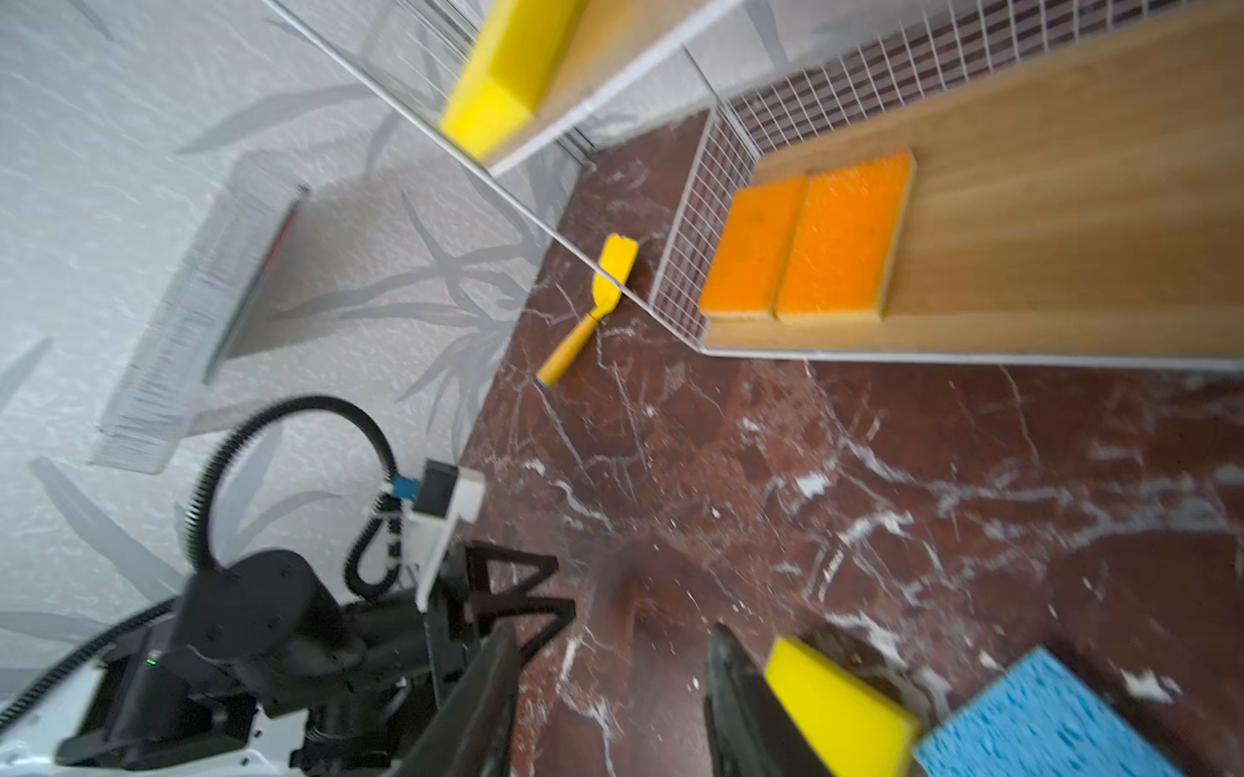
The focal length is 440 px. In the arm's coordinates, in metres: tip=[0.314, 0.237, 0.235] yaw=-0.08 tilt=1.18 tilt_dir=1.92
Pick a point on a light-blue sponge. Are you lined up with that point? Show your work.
Light-blue sponge: at (1038, 724)
Where the gripper would land if lowered straight down: (910, 651)
Offset right in the picture ≈ 0.045 m
Offset up in the picture ≈ -0.027 m
Picture right, in the arm's axes = (cos(yaw), sin(yaw)) = (cos(-0.08), sin(-0.08)) = (0.997, -0.080)
Picture up, in the arm's axes = (-sin(yaw), cos(yaw)) = (0.080, 0.997)
Move = offset right × picture right + offset up × picture up = 0.045 × (0.997, -0.080) + (-0.027) × (0.080, 0.997) = (0.043, -0.031) m
New position = tip + move = (0.314, 0.237) + (0.043, -0.031) = (0.357, 0.206) m
Length of the move = √(0.043² + (-0.031)²) = 0.053 m
Lined up (within 0.02 m)? 0.053 ≥ 0.02, so no
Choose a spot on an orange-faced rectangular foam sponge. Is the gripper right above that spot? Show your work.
Orange-faced rectangular foam sponge: at (836, 281)
Where the gripper would land if lowered straight down: (910, 651)
Offset right in the picture ≈ 0.029 m, ignoring height (the point only appears left of the landing spot because of the viewpoint)
Offset up in the picture ≈ 0.214 m
Picture right, in the arm's axes = (cos(yaw), sin(yaw)) = (cos(-0.08), sin(-0.08)) = (0.997, -0.080)
Picture up, in the arm's axes = (-sin(yaw), cos(yaw)) = (0.080, 0.997)
Move = offset right × picture right + offset up × picture up = 0.029 × (0.997, -0.080) + 0.214 × (0.080, 0.997) = (0.046, 0.211) m
New position = tip + move = (0.314, 0.237) + (0.046, 0.211) = (0.360, 0.448) m
Length of the move = √(0.046² + 0.211²) = 0.216 m
Lined up (within 0.02 m)? 0.216 ≥ 0.02, so no
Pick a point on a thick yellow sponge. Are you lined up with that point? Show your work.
Thick yellow sponge: at (529, 28)
Where the gripper would land if lowered straight down: (910, 651)
Offset right in the picture ≈ -0.011 m
Offset up in the picture ≈ 0.228 m
Picture right, in the arm's axes = (cos(yaw), sin(yaw)) = (cos(-0.08), sin(-0.08)) = (0.997, -0.080)
Picture up, in the arm's axes = (-sin(yaw), cos(yaw)) = (0.080, 0.997)
Move = offset right × picture right + offset up × picture up = -0.011 × (0.997, -0.080) + 0.228 × (0.080, 0.997) = (0.007, 0.228) m
New position = tip + move = (0.314, 0.237) + (0.007, 0.228) = (0.321, 0.465) m
Length of the move = √(0.007² + 0.228²) = 0.228 m
Lined up (within 0.02 m)? 0.228 ≥ 0.02, so no
